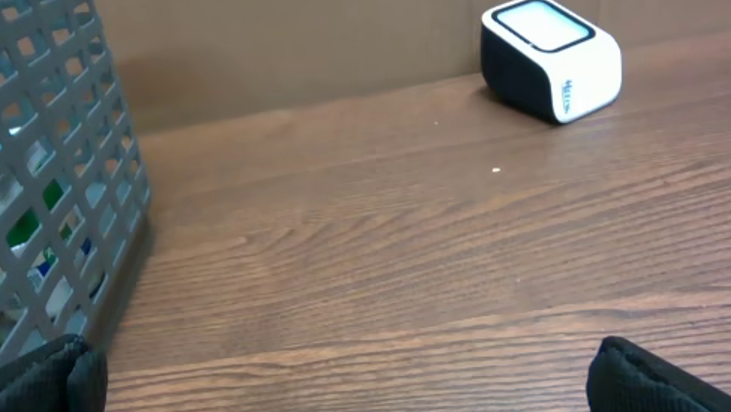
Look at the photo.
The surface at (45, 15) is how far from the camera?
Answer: 0.259m
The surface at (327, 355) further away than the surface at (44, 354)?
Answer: Yes
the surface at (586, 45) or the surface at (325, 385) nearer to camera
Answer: The surface at (325, 385)
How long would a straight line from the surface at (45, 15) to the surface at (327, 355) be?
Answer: 0.255m
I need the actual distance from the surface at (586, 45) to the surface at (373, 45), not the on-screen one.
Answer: 0.236m
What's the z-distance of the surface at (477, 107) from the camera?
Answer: 0.530m
